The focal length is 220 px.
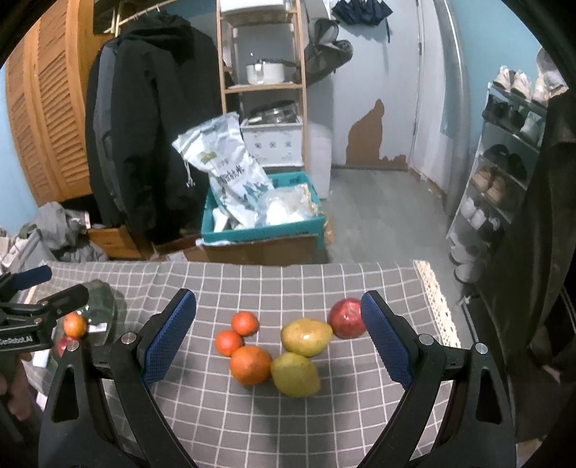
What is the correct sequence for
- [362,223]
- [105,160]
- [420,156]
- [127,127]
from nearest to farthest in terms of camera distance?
[127,127]
[105,160]
[362,223]
[420,156]

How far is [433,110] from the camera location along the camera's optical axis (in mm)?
1147

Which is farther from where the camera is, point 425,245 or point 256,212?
point 425,245

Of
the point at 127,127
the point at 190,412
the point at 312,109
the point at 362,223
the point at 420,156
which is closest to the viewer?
the point at 190,412

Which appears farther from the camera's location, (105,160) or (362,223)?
(362,223)

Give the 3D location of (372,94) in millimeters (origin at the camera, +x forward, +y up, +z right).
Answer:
(1267, 992, 670)

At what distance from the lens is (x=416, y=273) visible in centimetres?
38.8

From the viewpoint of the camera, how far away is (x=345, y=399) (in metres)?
0.26

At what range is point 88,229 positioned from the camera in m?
0.85

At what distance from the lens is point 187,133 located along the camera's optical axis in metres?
0.52

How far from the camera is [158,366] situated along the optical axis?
0.06 metres

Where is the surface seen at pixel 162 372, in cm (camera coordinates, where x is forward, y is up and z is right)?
(6.6, -5.5, -4.6)

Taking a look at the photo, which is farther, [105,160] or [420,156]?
[420,156]

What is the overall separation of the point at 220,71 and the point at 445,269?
50.29 inches

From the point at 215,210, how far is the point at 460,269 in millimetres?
1104

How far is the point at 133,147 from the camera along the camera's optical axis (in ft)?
1.69

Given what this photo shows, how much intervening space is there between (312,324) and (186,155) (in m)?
0.52

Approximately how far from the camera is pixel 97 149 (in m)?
0.53

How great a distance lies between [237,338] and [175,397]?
0.15 metres

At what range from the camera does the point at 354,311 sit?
319 millimetres

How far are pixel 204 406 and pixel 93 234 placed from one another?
3.525 ft

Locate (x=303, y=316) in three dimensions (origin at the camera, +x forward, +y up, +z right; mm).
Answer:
(379, -150, 44)

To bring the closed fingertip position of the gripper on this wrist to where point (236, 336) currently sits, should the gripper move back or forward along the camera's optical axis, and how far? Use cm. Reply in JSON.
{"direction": "forward", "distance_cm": 19.1}

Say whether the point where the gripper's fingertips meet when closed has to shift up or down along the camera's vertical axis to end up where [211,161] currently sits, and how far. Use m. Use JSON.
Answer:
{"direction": "up", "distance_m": 0.234}

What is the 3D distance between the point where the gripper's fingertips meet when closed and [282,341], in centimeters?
21.7

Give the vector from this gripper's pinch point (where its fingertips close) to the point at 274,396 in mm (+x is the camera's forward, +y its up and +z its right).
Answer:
(143, -213, -7)

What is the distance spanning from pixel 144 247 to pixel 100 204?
0.36 meters
